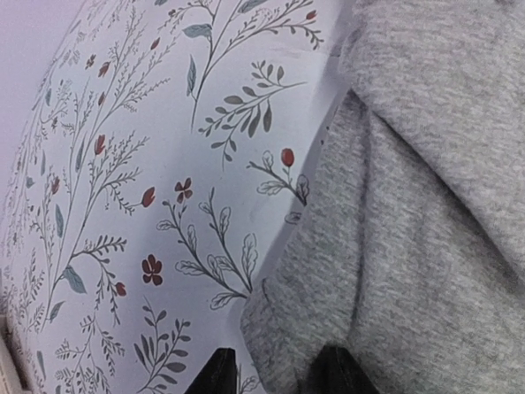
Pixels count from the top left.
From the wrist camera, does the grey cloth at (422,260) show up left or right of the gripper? Right
